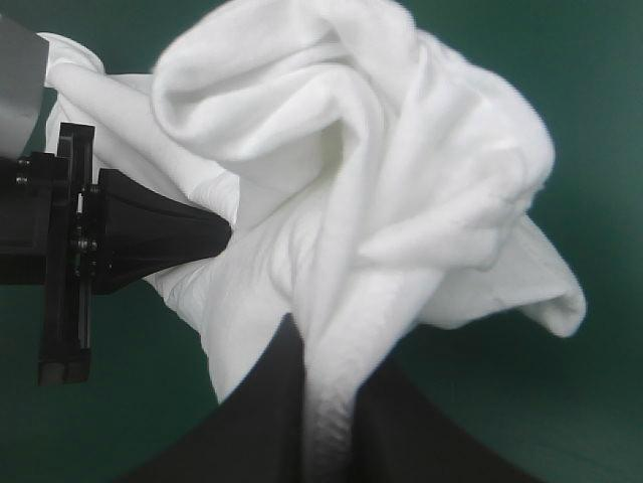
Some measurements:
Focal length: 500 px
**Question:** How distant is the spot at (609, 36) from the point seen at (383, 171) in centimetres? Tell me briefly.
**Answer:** About 13.7 centimetres.

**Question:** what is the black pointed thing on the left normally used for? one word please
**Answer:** gripping

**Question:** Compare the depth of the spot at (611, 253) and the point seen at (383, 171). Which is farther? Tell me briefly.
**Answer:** The spot at (611, 253) is further away.

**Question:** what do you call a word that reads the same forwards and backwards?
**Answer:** it's called a palindrome, like "level".

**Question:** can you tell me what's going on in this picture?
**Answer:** a crumpled piece of white fabric is bunched up close to the camera in front of a dark green background, with black gripper parts at the left and bottom.

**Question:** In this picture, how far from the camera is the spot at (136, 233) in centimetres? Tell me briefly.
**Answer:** Close to 22.5 centimetres.

